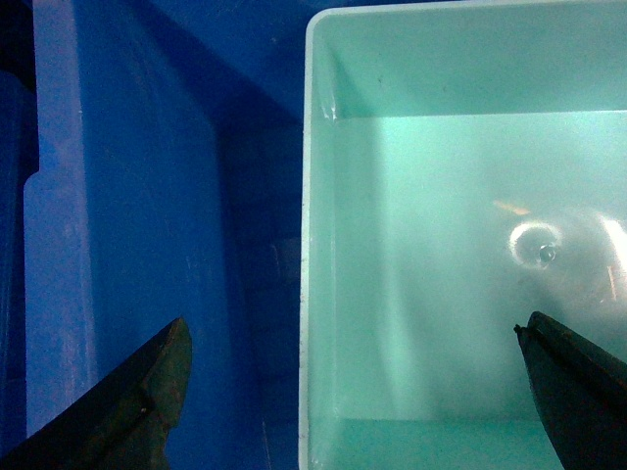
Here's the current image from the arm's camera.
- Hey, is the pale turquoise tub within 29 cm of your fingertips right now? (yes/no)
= yes
